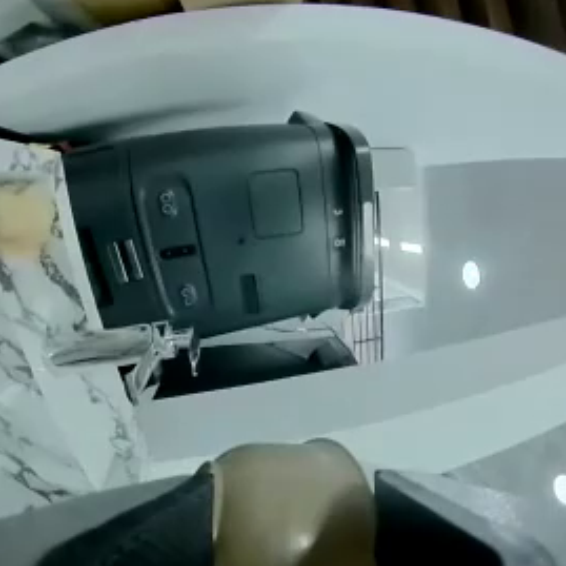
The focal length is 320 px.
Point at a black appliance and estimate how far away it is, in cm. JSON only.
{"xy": [217, 230], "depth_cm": 72.2}
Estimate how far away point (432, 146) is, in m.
1.93
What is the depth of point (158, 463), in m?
0.53
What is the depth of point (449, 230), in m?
4.33
